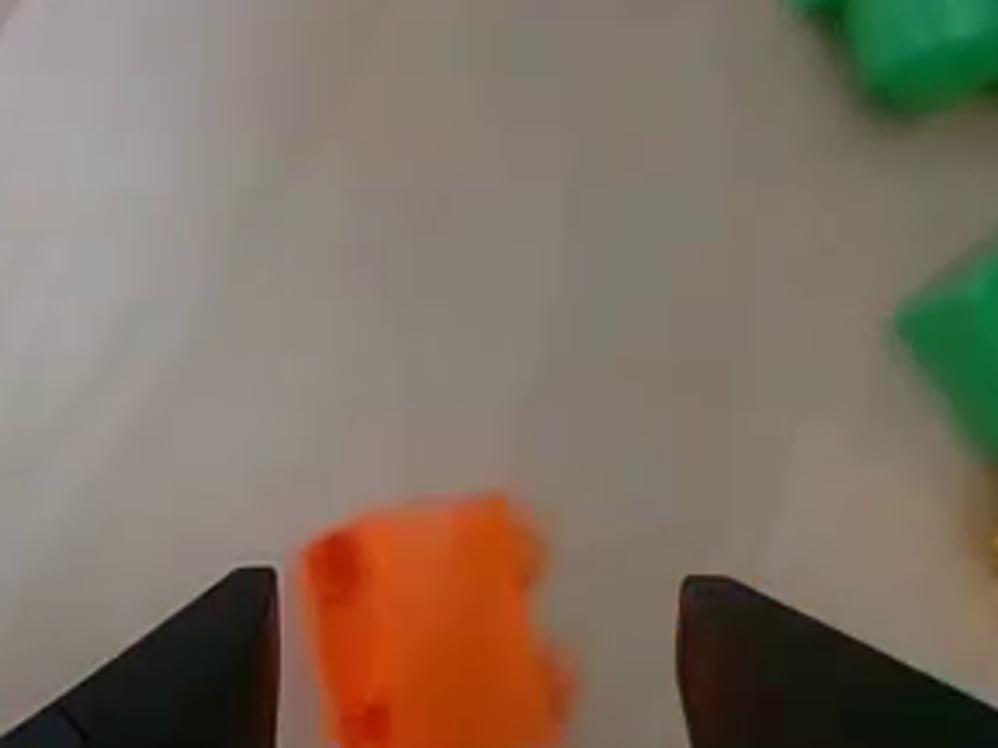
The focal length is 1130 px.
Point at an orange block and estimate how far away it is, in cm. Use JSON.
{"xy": [445, 677], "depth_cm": 12.8}
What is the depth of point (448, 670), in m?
0.129
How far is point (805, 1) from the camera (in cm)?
20.2
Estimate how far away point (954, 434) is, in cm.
19.5
